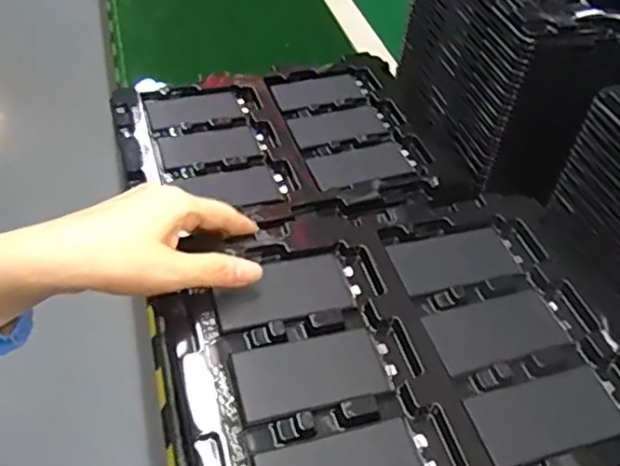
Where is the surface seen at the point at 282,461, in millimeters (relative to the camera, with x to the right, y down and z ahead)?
(-14, 117, 327)

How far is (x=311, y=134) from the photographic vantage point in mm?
572

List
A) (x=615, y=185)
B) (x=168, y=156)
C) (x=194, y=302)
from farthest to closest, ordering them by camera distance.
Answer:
(x=168, y=156) → (x=615, y=185) → (x=194, y=302)

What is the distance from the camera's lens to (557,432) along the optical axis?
34.4 cm

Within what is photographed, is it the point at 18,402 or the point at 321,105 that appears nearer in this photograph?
the point at 321,105

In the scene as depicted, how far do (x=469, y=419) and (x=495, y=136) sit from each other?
29.1cm

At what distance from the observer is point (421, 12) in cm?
65.2

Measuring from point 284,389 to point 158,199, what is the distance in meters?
0.129

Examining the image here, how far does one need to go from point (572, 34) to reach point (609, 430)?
0.302m

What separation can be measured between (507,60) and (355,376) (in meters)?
0.303

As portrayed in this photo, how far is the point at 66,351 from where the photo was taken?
2.619 ft

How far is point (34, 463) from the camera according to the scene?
0.789m

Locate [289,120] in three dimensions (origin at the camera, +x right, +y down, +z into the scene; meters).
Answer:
(-0.018, -0.103, 0.587)

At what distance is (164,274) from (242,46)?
691 mm

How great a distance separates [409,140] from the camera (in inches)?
22.30

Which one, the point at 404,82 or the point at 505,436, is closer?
the point at 505,436

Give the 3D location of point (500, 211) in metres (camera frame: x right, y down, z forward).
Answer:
(0.137, -0.016, 0.461)

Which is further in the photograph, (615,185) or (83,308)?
(83,308)

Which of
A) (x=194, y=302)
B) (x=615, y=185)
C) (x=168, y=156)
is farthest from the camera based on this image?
(x=168, y=156)

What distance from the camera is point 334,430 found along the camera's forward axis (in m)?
0.341

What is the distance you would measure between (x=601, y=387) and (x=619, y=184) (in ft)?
0.469

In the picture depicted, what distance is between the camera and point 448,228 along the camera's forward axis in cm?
44.8

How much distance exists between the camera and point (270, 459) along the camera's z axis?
12.86 inches
